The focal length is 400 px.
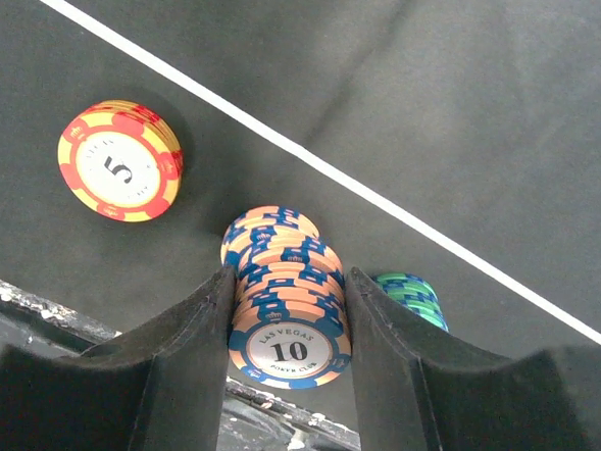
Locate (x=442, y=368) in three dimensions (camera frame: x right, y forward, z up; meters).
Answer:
(0.020, 0.057, -0.021)

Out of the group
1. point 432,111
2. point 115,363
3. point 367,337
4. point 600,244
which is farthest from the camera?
point 600,244

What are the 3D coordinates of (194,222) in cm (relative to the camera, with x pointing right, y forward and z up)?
(-4.3, 16.2, 0.1)

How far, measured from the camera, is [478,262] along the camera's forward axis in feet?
0.56

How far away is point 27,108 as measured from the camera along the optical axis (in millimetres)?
137

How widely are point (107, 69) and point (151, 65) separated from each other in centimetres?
1.5

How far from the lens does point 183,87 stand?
132 mm

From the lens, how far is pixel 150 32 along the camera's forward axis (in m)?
0.12

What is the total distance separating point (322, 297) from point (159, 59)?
9.2 centimetres

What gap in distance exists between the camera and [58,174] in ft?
0.50

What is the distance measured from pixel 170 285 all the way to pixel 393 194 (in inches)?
4.17

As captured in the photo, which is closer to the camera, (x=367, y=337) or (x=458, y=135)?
(x=367, y=337)

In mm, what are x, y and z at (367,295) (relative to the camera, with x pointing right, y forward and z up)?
(19, 115, -20)

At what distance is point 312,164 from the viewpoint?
14.6cm

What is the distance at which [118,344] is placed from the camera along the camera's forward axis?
0.08m

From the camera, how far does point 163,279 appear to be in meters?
0.18

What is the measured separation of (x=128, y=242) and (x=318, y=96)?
100 mm

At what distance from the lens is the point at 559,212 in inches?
6.10

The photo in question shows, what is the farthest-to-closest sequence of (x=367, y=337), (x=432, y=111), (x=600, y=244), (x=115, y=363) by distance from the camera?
(x=600, y=244), (x=432, y=111), (x=367, y=337), (x=115, y=363)

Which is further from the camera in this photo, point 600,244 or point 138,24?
point 600,244

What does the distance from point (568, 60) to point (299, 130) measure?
0.09 m

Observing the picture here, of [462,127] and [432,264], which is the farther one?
[432,264]

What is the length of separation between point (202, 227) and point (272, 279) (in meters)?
0.05
